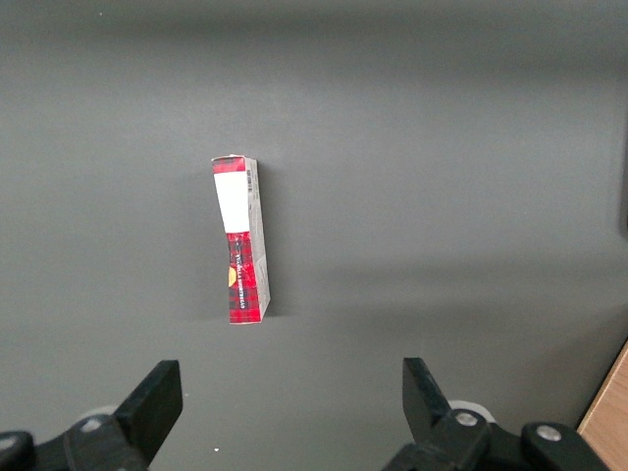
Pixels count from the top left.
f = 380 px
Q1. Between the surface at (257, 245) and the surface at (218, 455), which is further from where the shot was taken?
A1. The surface at (218, 455)

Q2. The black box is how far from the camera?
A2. There isn't a black box in this view.

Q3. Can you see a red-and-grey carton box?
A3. Yes

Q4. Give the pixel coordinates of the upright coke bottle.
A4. I don't see the upright coke bottle anywhere in the frame.

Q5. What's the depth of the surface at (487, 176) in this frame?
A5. 0.517 meters

